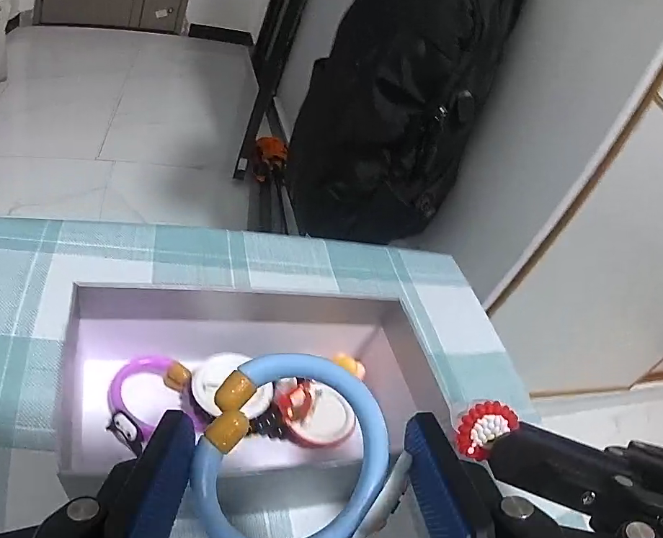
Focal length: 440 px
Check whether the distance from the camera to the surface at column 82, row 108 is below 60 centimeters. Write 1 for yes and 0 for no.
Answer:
0
